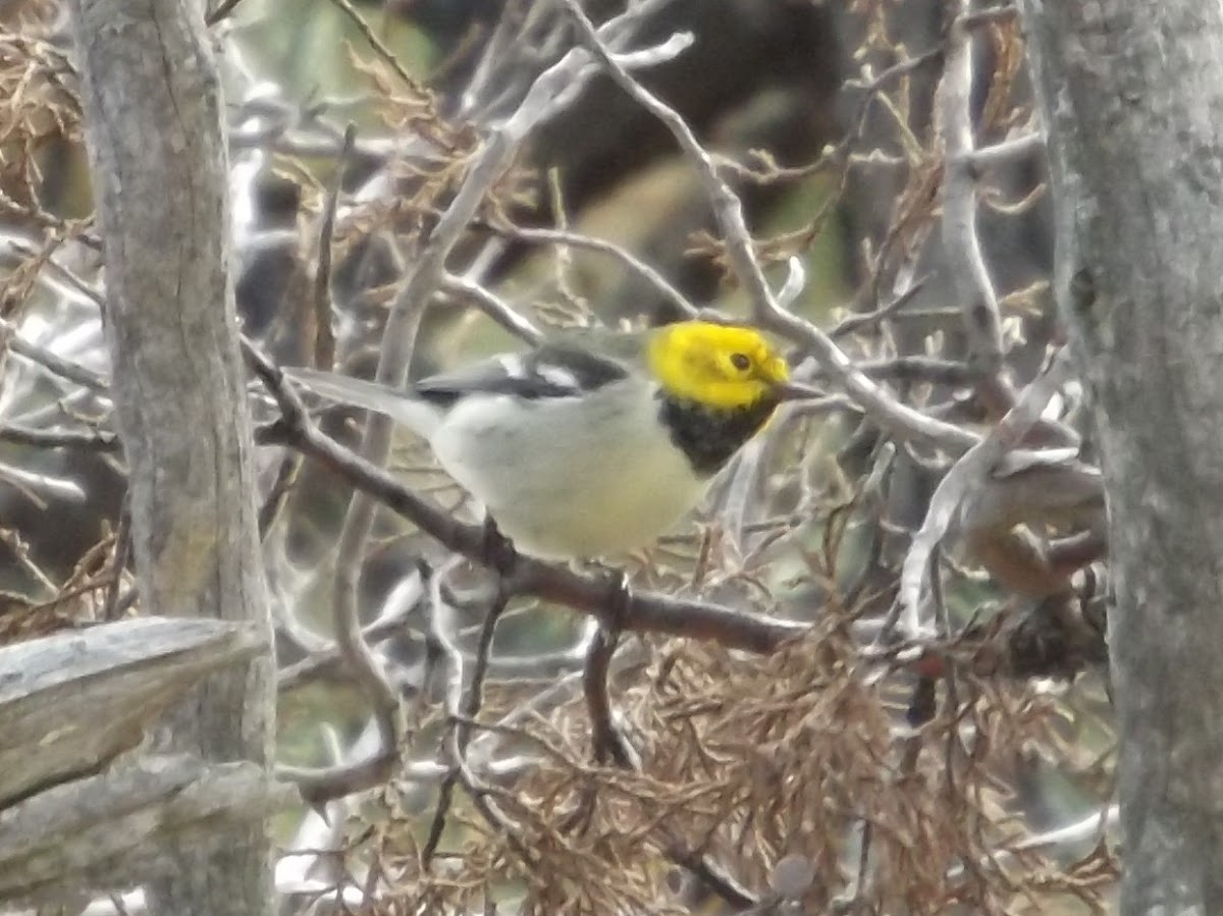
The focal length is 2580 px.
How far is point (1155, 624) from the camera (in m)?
0.416
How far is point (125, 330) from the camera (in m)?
0.445
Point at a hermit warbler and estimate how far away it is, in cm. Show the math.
Location: (589, 427)
Edges: (288, 376), (809, 394)
Size in pixels = sqrt((809 - 288)^2 + (394 - 376)^2) = 521 px
Real size: about 12.4 cm
Distance from the camera = focal length * real size / size in pixels = 2580 * 12.4 / 521 = 61.4 cm
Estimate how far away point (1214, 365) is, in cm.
41.1
